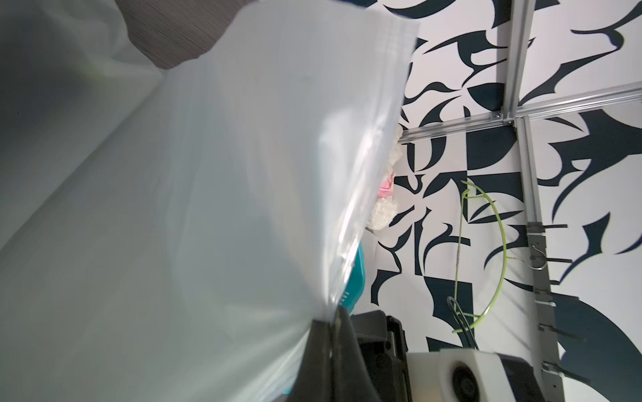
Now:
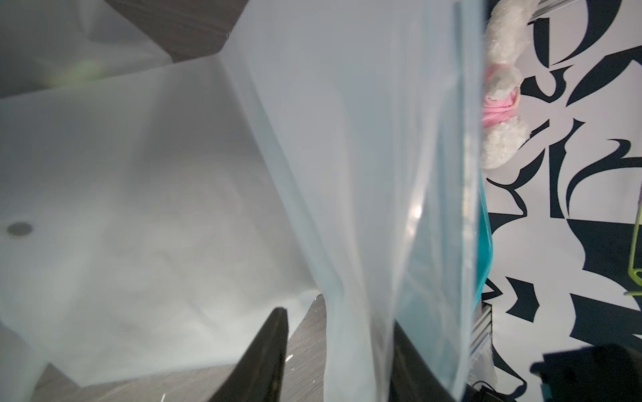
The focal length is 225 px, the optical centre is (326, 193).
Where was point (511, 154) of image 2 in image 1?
[388, 220]
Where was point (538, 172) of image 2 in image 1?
[408, 240]
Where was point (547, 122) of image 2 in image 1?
[413, 206]
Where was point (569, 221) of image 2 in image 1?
[424, 278]
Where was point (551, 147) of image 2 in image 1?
[415, 223]
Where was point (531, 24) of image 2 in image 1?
[404, 144]
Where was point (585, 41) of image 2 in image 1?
[431, 161]
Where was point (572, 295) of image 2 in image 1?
[427, 338]
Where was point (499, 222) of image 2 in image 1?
[385, 277]
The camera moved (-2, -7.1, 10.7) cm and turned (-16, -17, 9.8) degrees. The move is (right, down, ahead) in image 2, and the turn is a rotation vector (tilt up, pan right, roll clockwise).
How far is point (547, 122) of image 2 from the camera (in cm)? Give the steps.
In image 1: (413, 206)
Lens distortion: small
Corrected for the turn = (413, 206) rotated by (16, 17, -9.8) degrees = (503, 113)
Shift in x = 503 - 547 = -44 px
Pixels from centre = 503 - 326 = 177 px
Depth = (focal length * move right - pixels from centre * move ahead) / shift = (225 * (-2) - 177 * 10.7) / (-44) = (-450 - 1893.9) / (-44) = -2343.9 / (-44) = 53.3 cm
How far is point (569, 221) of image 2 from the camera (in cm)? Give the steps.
In image 1: (424, 278)
Lens distortion: small
Corrected for the turn = (424, 278) rotated by (16, 17, -9.8) degrees = (519, 195)
Shift in x = 519 - 569 = -50 px
Pixels from centre = 519 - 326 = 193 px
Depth = (focal length * move right - pixels from centre * move ahead) / shift = (225 * (-2) - 193 * 10.7) / (-50) = (-450 - 2065.1) / (-50) = -2515.1 / (-50) = 50.3 cm
